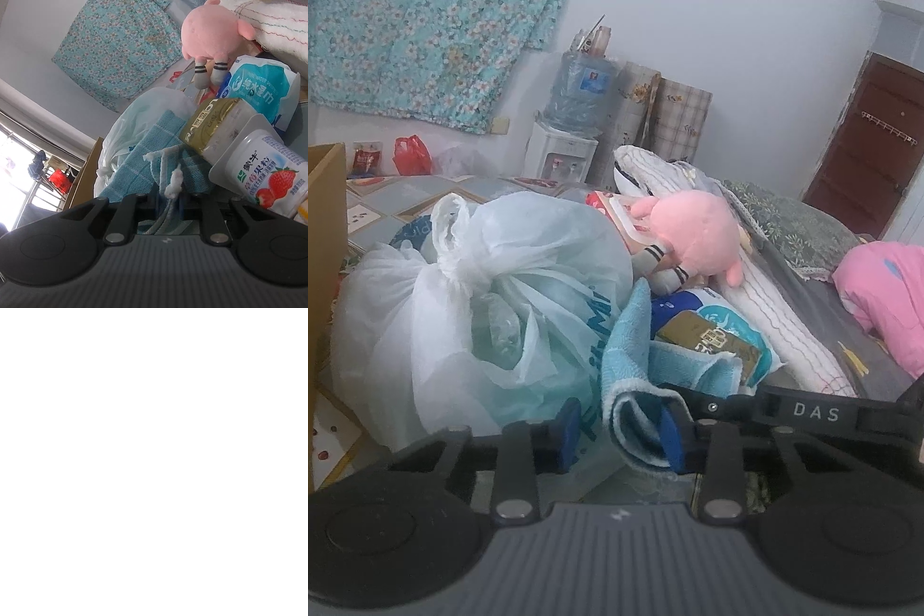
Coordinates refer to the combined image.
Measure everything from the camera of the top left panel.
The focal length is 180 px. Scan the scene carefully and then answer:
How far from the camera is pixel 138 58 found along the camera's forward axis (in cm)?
150.9

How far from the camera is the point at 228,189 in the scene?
128 mm

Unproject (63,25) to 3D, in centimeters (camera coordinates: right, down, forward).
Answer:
(-98.7, -130.6, 128.8)

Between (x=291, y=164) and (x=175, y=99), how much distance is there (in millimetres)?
159

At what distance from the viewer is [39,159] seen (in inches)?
77.14

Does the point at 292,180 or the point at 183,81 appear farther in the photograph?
the point at 183,81

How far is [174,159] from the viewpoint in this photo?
0.127m

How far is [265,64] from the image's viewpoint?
121mm

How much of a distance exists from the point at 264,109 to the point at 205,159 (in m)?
0.066

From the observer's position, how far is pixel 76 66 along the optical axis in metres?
1.603

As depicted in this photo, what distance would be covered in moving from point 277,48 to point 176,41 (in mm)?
1519

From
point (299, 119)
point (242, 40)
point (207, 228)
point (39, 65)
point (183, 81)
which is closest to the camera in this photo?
point (207, 228)

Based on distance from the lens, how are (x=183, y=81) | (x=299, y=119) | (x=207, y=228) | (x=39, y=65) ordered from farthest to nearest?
(x=39, y=65), (x=183, y=81), (x=299, y=119), (x=207, y=228)

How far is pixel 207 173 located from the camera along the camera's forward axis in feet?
0.411

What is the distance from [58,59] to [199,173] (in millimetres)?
2084

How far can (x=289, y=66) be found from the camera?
0.137 metres

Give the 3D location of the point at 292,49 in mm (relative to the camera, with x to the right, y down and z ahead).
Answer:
(128, -98, 105)

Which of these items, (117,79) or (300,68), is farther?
(117,79)

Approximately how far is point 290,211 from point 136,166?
0.113m

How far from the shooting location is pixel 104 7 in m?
1.167

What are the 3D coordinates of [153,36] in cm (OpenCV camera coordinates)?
(-2.3, -106.1, 134.9)

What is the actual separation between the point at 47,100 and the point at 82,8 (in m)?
0.975

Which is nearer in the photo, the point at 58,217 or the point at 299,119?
the point at 58,217
